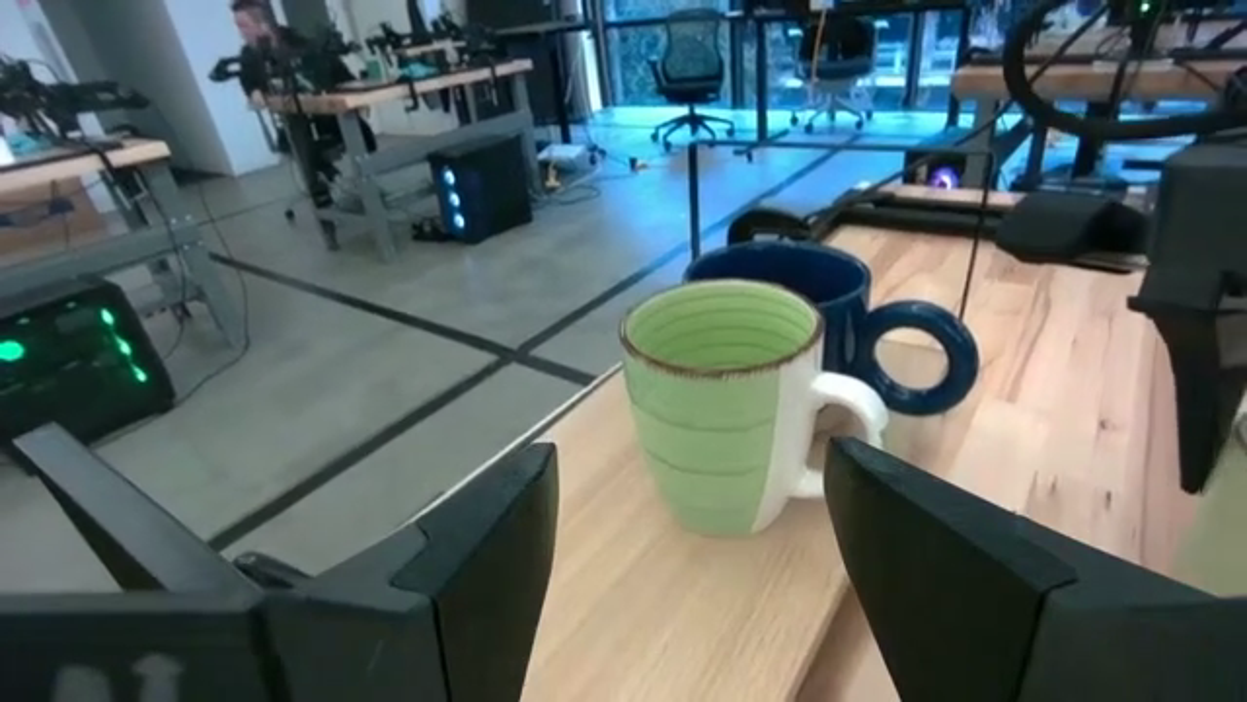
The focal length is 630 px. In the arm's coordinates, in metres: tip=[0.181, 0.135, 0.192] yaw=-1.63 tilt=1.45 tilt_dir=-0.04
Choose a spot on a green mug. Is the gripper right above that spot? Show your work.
Green mug: pixel (725, 398)
Where the gripper would land: below the image
Offset right in the image ≈ 0.021 m
Offset up in the image ≈ 0.125 m
Image right, in the arm's axes = (cos(yaw), sin(yaw)) = (cos(-1.63), sin(-1.63)) = (-0.059, -0.998)
Image up, in the arm's axes = (-sin(yaw), cos(yaw)) = (0.998, -0.059)
Move = offset right × image right + offset up × image up = 0.021 × (-0.059, -0.998) + 0.125 × (0.998, -0.059) = (0.124, -0.028) m
Goal = tip + move = (0.181, 0.135) + (0.124, -0.028) = (0.305, 0.107) m
Distance to move = √(0.124² + (-0.028)²) = 0.127 m
Lined up (within 0.02 m)? 0.127 ≥ 0.02, so no
